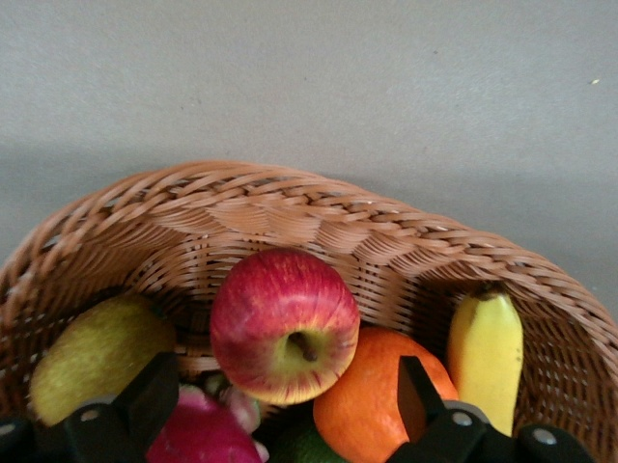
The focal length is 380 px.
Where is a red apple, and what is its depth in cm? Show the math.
Pixel: (285, 324)
Edge pixels: (246, 392), (322, 261)
Size in the image = √((322 − 246)² + (392 − 261)²) = 151 px
Real size ≈ 6.8 cm
Depth = focal length × real size / size in the image = 380 × 6.8 / 151 = 17.1 cm
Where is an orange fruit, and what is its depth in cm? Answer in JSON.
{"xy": [373, 405], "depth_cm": 17.5}
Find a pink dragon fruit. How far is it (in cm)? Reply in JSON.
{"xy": [198, 433], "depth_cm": 16.8}
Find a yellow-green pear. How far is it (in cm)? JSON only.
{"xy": [97, 352], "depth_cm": 16.1}
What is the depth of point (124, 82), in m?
0.196
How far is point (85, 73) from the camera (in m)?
0.194
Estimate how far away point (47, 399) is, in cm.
16.2
